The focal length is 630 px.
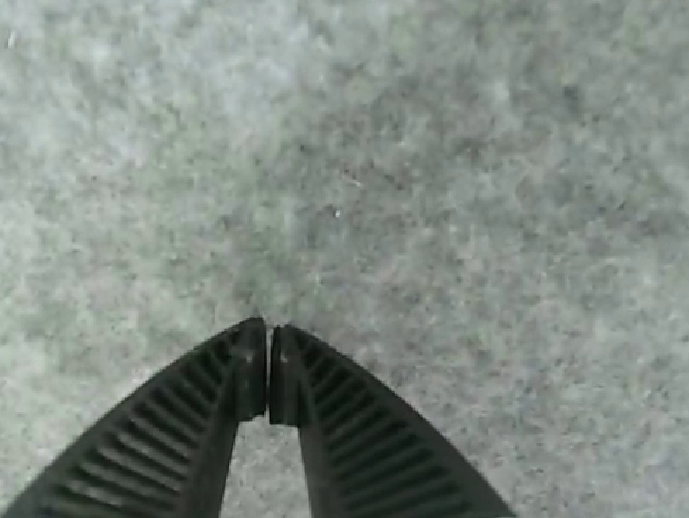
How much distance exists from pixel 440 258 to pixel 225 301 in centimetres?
4.3

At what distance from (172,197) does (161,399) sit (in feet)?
0.125

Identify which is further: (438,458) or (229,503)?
(229,503)

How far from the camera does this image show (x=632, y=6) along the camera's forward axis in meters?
0.114

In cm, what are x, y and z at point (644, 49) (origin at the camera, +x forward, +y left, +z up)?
(11.7, -5.4, 3.8)

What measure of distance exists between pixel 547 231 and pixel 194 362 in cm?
7.1

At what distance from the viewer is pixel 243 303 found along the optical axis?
12.6 cm

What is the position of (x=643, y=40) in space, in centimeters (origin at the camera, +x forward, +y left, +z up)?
(11.6, -5.4, 4.0)

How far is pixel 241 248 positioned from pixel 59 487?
0.175 feet

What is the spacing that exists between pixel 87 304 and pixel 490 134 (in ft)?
0.277

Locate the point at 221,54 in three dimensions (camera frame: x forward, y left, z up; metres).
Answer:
(0.112, 0.022, 0.037)

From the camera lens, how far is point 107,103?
11.3 centimetres

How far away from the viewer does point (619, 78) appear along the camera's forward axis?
11.8 cm

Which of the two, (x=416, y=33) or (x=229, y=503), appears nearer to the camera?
(x=416, y=33)

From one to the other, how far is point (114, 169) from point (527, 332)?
88 millimetres

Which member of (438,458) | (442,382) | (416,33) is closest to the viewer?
(438,458)

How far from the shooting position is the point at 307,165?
0.118 metres

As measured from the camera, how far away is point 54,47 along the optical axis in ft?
0.358

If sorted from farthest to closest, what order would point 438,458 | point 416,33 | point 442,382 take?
point 442,382 > point 416,33 > point 438,458

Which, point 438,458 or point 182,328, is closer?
point 438,458

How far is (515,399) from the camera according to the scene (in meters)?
0.136

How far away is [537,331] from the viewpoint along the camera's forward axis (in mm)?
132

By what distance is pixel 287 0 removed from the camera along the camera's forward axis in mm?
110
